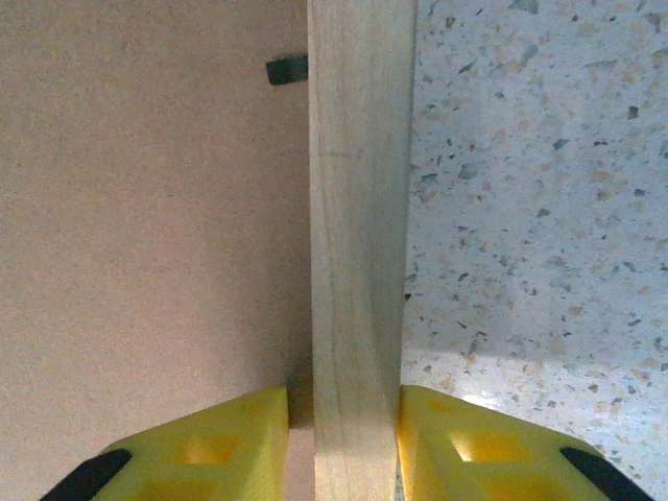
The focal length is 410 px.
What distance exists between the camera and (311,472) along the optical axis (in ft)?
0.38

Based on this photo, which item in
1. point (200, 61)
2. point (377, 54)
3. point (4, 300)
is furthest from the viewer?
point (4, 300)

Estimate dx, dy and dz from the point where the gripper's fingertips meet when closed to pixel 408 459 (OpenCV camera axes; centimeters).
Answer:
(1.3, 0.5, -1.5)

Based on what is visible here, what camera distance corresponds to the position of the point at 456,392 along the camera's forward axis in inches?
4.25

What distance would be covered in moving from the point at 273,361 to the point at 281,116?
0.06m

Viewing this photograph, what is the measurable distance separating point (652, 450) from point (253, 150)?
0.13m

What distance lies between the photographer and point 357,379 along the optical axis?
8.8cm

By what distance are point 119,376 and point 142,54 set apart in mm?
89

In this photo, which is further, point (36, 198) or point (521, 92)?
point (36, 198)

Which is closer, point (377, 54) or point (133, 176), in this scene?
point (377, 54)

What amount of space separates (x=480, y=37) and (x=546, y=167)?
3.2 centimetres

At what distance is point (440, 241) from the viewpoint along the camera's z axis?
9.9 cm

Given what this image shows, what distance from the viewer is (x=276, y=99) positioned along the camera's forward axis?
0.10 metres

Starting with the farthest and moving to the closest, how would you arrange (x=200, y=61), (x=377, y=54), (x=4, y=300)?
(x=4, y=300) → (x=200, y=61) → (x=377, y=54)

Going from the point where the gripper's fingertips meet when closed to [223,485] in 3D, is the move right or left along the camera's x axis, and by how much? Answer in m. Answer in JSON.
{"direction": "left", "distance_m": 0.017}

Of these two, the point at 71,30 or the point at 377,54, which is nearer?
the point at 377,54

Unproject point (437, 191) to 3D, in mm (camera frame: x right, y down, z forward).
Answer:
(24, -15, 96)

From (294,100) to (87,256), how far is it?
0.07m

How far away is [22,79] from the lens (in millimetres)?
103

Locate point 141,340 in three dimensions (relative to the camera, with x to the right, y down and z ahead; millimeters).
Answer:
(-55, 25, 116)

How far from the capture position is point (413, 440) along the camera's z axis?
0.07 meters

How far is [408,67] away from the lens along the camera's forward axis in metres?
0.08

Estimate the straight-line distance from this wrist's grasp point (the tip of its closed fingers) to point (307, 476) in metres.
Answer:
0.04

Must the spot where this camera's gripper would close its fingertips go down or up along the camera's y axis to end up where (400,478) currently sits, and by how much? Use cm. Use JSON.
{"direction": "down", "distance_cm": 2.1}

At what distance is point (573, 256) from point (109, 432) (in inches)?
5.50

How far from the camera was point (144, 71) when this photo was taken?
10.0 centimetres

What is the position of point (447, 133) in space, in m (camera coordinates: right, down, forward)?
(0.025, -0.027, 0.092)
